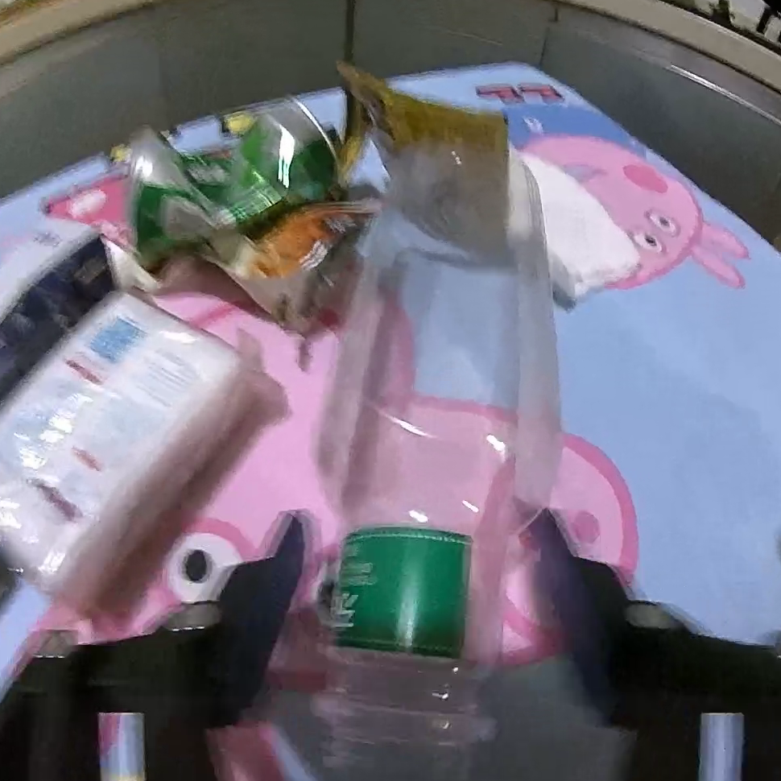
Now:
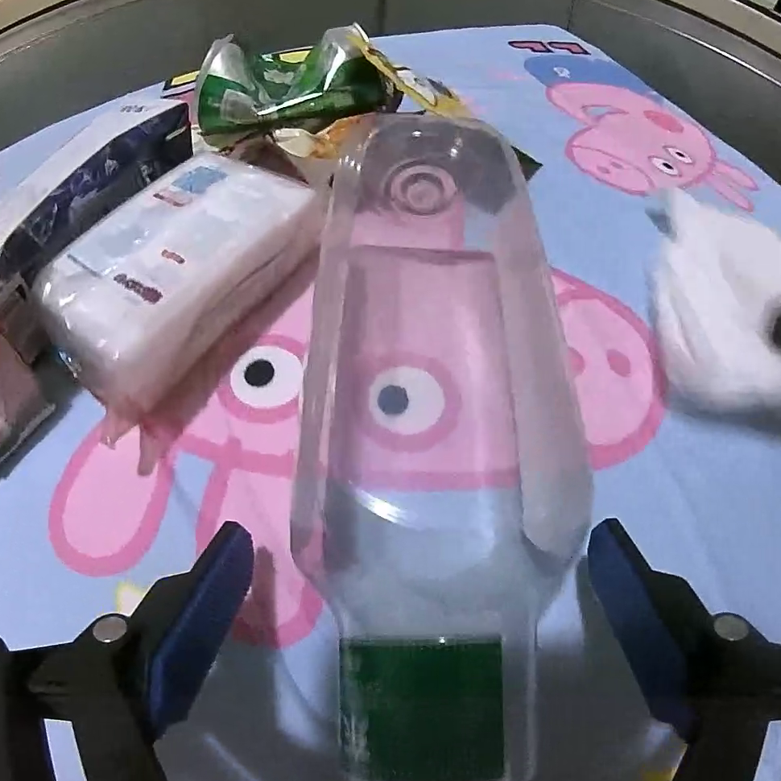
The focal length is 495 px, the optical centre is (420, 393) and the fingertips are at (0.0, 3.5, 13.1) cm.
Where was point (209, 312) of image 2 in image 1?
[135, 518]
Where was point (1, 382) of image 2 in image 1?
out of view
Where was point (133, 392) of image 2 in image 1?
[72, 598]
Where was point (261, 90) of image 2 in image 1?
[198, 193]
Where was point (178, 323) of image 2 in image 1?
[102, 540]
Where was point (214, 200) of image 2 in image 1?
[130, 376]
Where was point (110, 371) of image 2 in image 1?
[46, 584]
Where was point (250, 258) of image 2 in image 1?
[171, 455]
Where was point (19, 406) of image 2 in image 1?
out of view
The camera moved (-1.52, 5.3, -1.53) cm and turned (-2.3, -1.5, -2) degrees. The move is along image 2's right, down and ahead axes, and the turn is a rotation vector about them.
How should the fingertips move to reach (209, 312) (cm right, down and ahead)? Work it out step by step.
In image 1: (135, 518)
Lens distortion: too large to triangulate
Depth ≈ 14.2 cm
Right of the camera ≈ -6.5 cm
Down from the camera ≈ -2.5 cm
Offset = (right, down, depth) - fingertips = (-6.5, -2.5, 14.2) - (0.0, 3.5, 13.1) = (-6.5, -6.0, 1.1) cm
Would the fingertips close on that exact spot? no
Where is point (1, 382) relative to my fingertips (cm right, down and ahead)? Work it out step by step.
In image 1: out of view, so can't triangulate
Depth ≈ 11.4 cm
Right of the camera ≈ -13.2 cm
Down from the camera ≈ -0.3 cm
Offset = (right, down, depth) - fingertips = (-13.2, -0.3, 11.4) - (0.0, 3.5, 13.1) = (-13.2, -3.8, -1.7) cm
Would the fingertips close on that exact spot? no
